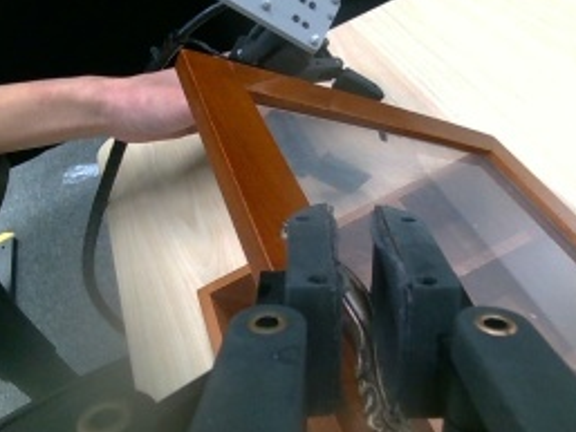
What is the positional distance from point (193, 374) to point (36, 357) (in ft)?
0.926

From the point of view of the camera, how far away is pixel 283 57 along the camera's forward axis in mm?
335

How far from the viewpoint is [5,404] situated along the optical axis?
1.160m

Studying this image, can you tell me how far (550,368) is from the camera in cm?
6.0

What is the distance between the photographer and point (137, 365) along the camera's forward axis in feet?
1.102

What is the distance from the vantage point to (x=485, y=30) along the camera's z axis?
1.447 ft

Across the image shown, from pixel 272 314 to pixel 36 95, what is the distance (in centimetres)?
34.7

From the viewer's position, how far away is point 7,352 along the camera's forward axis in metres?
0.491

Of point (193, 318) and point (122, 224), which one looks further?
point (122, 224)

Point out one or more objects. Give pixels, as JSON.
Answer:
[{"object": "thin metal clasp", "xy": [366, 336]}]

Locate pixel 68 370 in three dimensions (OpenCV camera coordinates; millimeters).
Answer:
(-248, 175, 560)

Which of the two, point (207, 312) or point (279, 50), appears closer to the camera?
point (207, 312)

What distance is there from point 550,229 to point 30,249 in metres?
1.515

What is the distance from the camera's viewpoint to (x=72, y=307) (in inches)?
50.74

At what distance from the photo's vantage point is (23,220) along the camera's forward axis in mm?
1565

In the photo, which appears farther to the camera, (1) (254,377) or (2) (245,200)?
(2) (245,200)

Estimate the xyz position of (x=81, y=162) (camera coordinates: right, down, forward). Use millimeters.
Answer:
(-690, -181, 1665)
